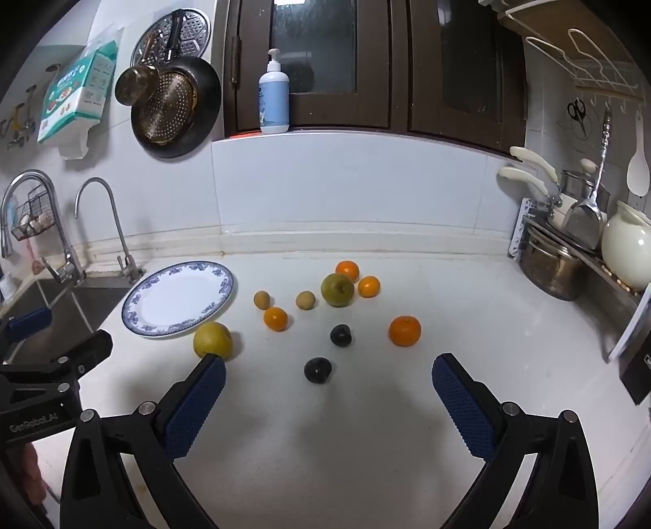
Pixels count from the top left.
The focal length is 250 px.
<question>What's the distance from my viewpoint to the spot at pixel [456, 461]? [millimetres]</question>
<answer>About 170 mm from the camera.</answer>
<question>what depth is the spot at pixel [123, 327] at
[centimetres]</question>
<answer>Close to 30.7 cm.</answer>
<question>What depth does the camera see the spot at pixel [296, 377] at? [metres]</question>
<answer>I'd say 0.266 m.</answer>
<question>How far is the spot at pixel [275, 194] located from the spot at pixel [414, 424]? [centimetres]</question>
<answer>Estimated: 45.4 cm.</answer>
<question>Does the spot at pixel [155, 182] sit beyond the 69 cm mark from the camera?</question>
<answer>nope</answer>
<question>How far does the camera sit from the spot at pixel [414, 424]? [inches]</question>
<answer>Approximately 8.4 in.</answer>
